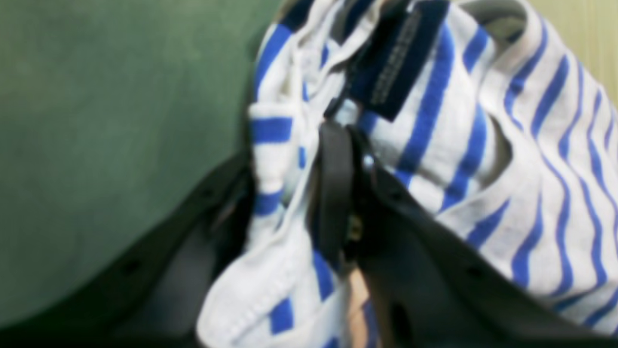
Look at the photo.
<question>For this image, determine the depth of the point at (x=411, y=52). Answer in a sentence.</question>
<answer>It's about 4.3 inches away.</answer>
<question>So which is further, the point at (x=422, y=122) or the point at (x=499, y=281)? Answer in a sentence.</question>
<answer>That would be the point at (x=422, y=122).</answer>
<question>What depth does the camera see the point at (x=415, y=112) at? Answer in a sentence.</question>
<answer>It's about 4.7 inches away.</answer>
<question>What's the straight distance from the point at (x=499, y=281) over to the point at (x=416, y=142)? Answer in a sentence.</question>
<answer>My estimate is 2.6 inches.</answer>
